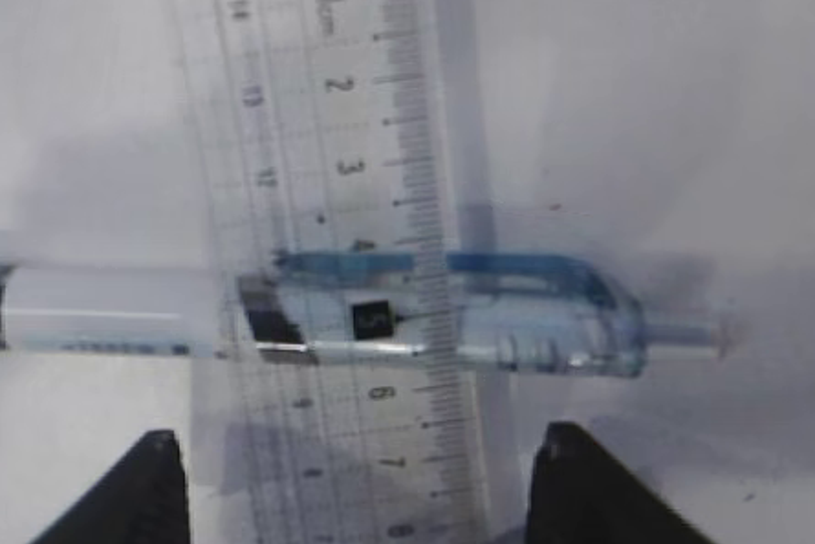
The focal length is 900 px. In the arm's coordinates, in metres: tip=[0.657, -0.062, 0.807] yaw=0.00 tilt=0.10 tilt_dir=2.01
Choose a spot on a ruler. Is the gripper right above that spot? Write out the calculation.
Ruler: at (332, 281)
Going straight down, the gripper lands at: (354, 436)
Error right in the picture ≈ -0.003 m
Error up in the picture ≈ 0.023 m
Picture right, in the arm's axes = (cos(yaw), sin(yaw)) = (cos(0.00), sin(0.00)) = (1.000, 0.000)
Picture up, in the arm's axes = (-sin(yaw), cos(yaw)) = (0.000, 1.000)
Move = error right × picture right + error up × picture up = -0.003 × (1.000, 0.000) + 0.023 × (0.000, 1.000) = (-0.003, 0.023) m
New position = tip + move = (0.657, -0.062) + (-0.003, 0.023) = (0.654, -0.039) m
Distance to move = √((-0.003)² + 0.023²) = 0.023 m
Lined up (within 0.02 m)? 0.023 ≥ 0.02, so no
